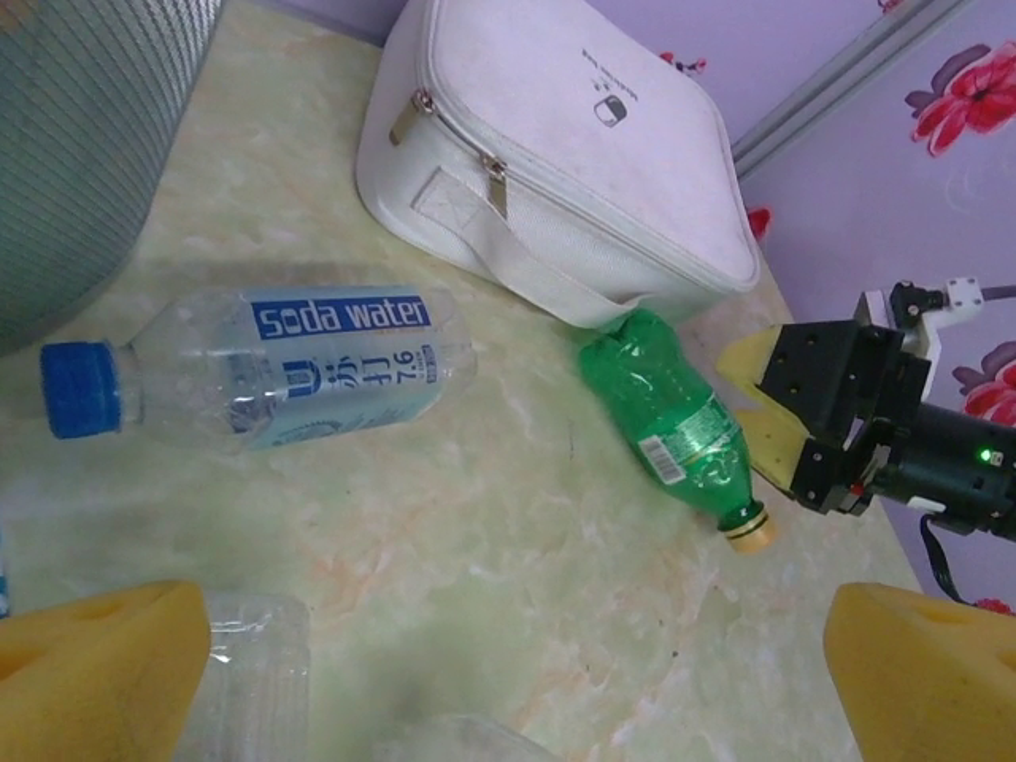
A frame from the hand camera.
**If an editor dragged the two together until they overlapped, respecting occlusion by depth, which of the small bottle @ <230, 372> or the green bottle @ <664, 408> would get covered?**
the green bottle

**When the green bottle @ <664, 408> and the small bottle @ <230, 372> are slid together sideways, which edge of the small bottle @ <230, 372> makes contact, left or right?**
right

**Which would be the incorrect pick if the instruction was 'take the one on the right in this view', the small bottle @ <230, 372> or the green bottle @ <664, 408>?**
the small bottle

